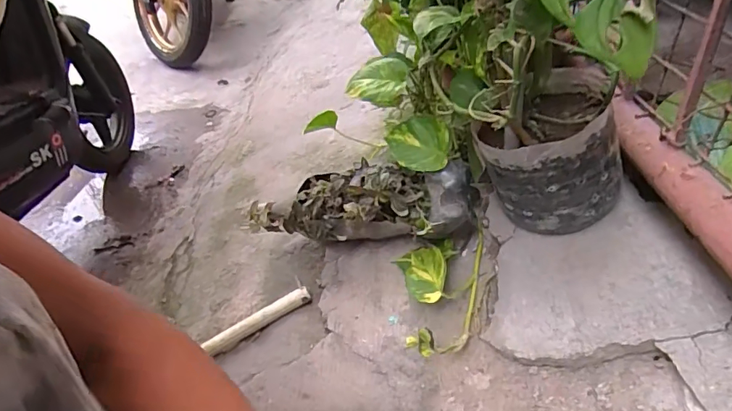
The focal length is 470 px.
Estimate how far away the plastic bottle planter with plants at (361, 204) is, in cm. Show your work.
Opposite edges: (252, 203), (473, 198)
Physical size: about 31.4 cm
Size in pixels = sqrt((473 - 252)^2 + (203 - 198)^2) = 221 px
Distance from the camera = focal length * physical size / size in pixels = 470 * 31.4 / 221 = 66.8 cm
